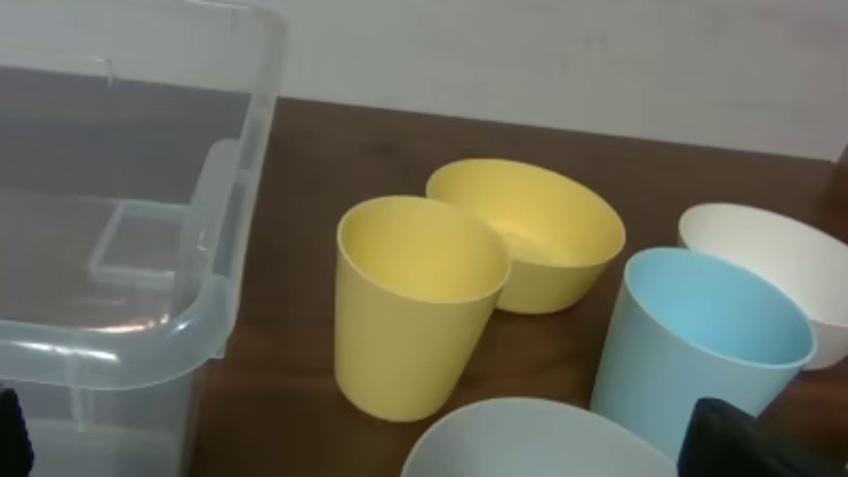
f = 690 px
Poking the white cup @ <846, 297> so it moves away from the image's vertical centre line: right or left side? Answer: left
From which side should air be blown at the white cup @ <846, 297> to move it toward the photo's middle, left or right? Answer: right
